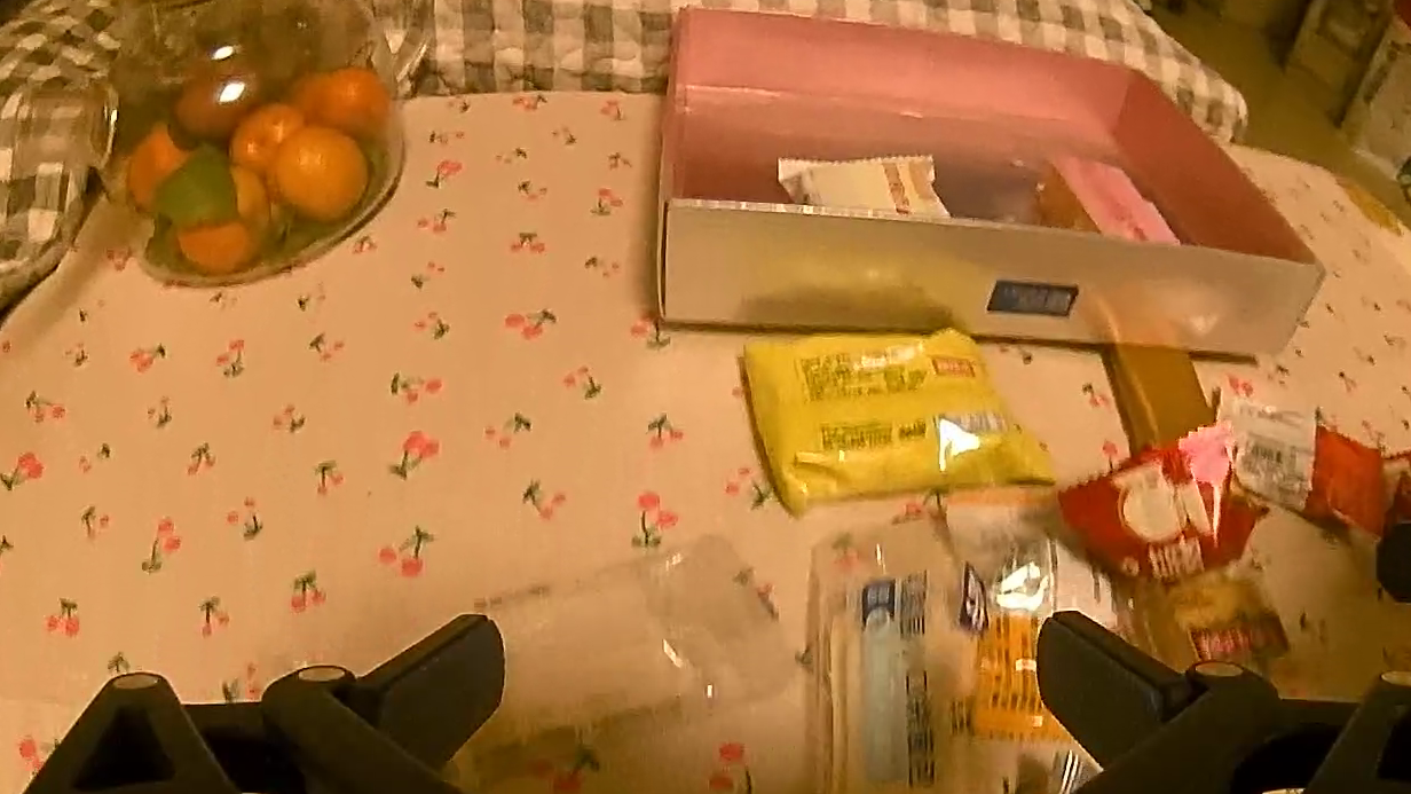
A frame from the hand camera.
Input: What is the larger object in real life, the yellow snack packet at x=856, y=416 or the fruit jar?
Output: The fruit jar
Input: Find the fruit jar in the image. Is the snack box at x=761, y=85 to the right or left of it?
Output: Right
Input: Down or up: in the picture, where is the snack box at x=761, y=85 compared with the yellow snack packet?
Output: Up
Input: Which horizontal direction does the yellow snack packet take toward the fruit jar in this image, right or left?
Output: Left
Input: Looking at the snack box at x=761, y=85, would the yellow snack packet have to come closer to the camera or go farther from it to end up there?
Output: Farther
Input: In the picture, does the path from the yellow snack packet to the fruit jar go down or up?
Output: Up
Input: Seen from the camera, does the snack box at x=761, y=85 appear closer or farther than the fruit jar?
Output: Farther
